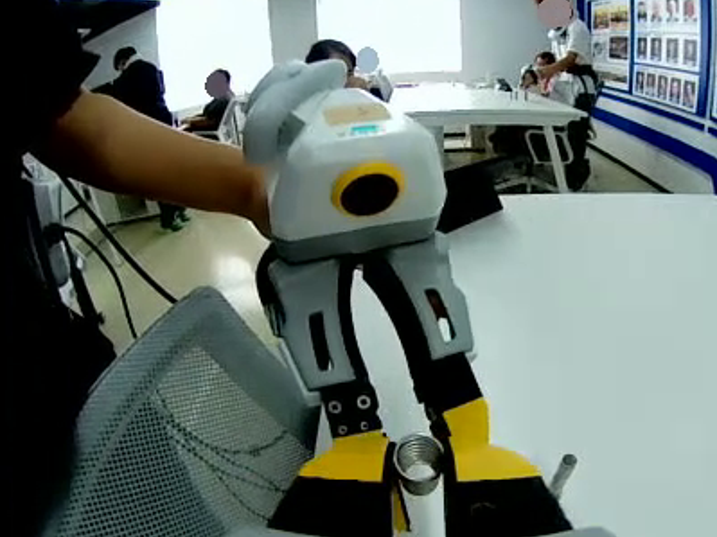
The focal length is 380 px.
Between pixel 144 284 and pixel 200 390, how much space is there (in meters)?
2.431

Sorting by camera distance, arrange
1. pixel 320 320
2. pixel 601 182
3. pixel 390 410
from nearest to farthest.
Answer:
1. pixel 320 320
2. pixel 390 410
3. pixel 601 182

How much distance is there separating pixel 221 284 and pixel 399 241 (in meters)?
2.177

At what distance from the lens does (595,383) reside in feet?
1.034

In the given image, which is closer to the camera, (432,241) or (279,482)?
(432,241)

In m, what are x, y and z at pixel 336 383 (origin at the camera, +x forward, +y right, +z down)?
(0.152, -0.010, 0.047)

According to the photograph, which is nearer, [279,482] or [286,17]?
[279,482]

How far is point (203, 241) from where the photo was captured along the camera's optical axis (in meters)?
2.779

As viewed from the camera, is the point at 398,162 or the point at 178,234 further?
the point at 178,234

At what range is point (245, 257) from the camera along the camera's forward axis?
2.436m

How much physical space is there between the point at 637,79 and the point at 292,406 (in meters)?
3.844

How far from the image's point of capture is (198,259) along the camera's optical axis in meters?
2.515

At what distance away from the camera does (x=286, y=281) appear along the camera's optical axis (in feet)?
0.562

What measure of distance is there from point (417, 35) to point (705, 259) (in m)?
4.295

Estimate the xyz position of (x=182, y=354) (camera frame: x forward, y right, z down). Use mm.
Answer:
(272, -141, 67)

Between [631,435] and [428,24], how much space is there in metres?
4.583

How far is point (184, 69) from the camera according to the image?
4.256 metres

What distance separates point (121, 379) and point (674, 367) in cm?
51.8

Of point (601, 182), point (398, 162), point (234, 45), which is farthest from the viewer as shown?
point (234, 45)

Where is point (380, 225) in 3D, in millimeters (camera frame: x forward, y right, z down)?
(162, 9, -18)

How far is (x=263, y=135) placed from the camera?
141mm

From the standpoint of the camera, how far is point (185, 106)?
177.98 inches

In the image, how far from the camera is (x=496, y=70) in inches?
150.95
